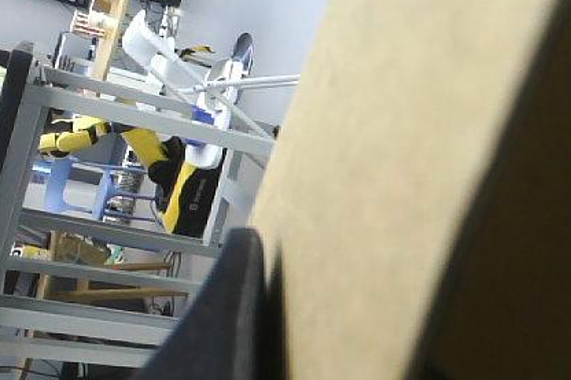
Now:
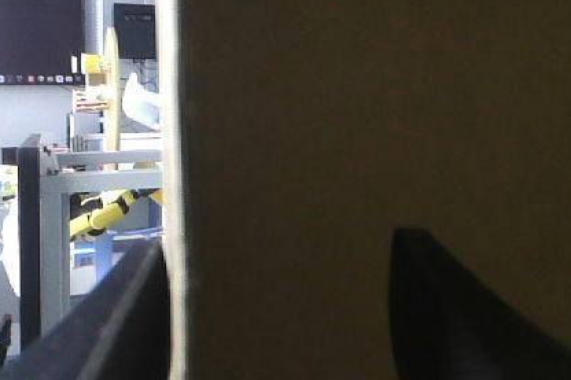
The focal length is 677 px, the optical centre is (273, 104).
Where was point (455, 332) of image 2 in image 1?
on the gripper
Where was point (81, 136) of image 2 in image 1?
[69, 57]
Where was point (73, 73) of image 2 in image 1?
out of view
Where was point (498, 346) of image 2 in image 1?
on the gripper
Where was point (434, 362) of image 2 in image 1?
on the gripper
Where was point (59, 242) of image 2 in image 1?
[26, 153]
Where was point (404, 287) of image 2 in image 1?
on the gripper
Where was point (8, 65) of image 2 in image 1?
out of view
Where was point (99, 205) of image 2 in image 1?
[69, 128]
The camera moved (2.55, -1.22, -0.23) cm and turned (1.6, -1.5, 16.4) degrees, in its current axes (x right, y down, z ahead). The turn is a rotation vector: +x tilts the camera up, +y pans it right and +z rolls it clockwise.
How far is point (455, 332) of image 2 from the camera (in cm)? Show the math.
Same point in image 1: it moves with the camera, so can't triangulate
Depth by eye ≈ 8.4 cm
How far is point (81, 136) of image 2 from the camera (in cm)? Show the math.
Same point in image 1: (69, 57)
Lens distortion: small
With the camera's turn undone = (69, 57) rotated by (-1.6, 1.5, -16.4) degrees = (86, 132)
Shift in x = 86 - 81 = 5 px, too small to triangulate
Depth by eye ≈ 385.3 cm
